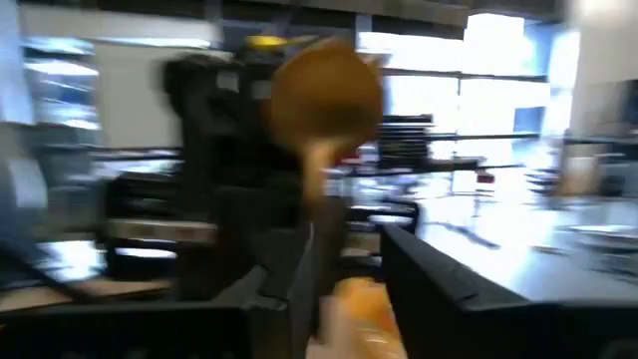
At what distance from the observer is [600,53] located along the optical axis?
322.2 centimetres

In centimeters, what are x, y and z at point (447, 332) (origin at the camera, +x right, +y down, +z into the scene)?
(2.4, 2.9, 6.2)

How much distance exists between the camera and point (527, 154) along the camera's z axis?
391.0cm

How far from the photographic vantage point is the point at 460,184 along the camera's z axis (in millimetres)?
3525

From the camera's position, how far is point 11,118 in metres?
2.373

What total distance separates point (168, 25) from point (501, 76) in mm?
3509

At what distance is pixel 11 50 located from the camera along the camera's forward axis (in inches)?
93.69

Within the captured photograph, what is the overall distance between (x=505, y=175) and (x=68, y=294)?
165.97 inches

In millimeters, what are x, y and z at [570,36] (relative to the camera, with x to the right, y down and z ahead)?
(2583, -1505, 3362)

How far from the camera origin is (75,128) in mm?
2540

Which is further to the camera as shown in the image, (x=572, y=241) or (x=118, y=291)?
(x=572, y=241)

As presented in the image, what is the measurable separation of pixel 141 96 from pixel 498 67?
12.199 ft

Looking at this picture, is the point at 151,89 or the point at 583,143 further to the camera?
the point at 583,143

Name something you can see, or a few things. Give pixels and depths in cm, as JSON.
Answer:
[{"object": "handle", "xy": [318, 199], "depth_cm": 16.9}]

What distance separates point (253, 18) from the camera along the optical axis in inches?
113.78

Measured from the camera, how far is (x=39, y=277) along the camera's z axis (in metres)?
0.479

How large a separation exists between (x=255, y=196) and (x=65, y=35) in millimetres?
3320
